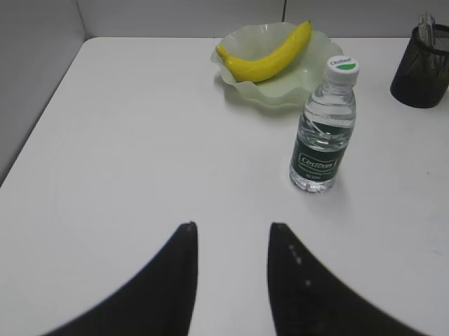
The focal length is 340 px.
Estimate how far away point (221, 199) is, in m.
0.428
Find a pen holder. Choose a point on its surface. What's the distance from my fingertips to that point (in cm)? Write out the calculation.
Where the fingertips would meet: at (232, 256), depth ≈ 12.0 cm
Pen holder: at (421, 70), depth ≈ 51.2 cm
Ahead = object depth − fingertip depth = 51.2 − 12.0 = 39.2 cm
Right of the fingertips ≈ 28.6 cm
Down from the fingertips ≈ -16.0 cm
Total distance = √(ahead² + right² + down²) = √(39.2² + 28.6² + (-16.0)²) = 51.1 cm
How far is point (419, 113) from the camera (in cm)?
53.9
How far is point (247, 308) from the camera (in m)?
0.341
